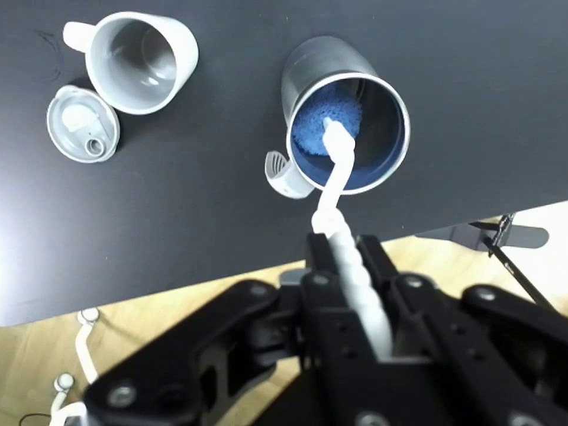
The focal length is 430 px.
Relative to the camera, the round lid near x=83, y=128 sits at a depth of 0.52 m.
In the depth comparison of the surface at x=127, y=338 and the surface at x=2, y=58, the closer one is the surface at x=2, y=58.
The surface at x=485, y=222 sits 1.45 m from the camera.
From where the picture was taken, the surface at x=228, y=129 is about 0.54 m away.
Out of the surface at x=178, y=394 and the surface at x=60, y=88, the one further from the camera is the surface at x=60, y=88.
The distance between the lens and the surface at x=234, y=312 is 0.11 m.
